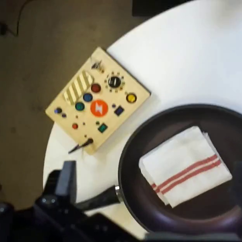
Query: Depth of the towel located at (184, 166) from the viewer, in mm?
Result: 601 mm
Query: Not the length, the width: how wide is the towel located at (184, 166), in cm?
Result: 15.7 cm
